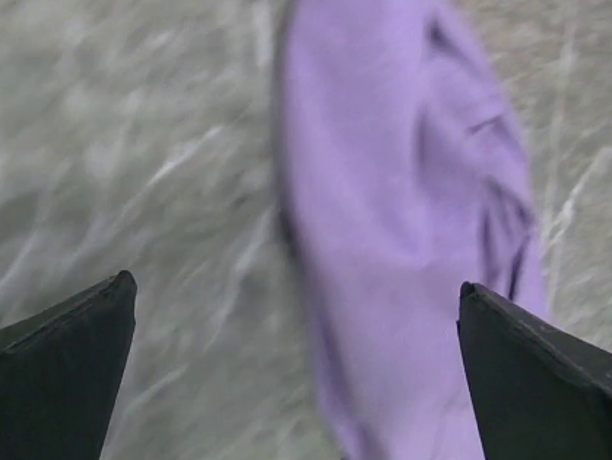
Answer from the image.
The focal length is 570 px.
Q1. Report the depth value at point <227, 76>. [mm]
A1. 261 millimeters

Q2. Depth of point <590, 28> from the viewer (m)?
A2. 0.451 meters

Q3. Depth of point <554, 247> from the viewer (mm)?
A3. 423 millimeters

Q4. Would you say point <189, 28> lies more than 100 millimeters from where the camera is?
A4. yes

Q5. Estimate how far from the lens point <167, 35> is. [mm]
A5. 244 millimeters

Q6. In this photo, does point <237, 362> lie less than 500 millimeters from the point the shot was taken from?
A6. yes

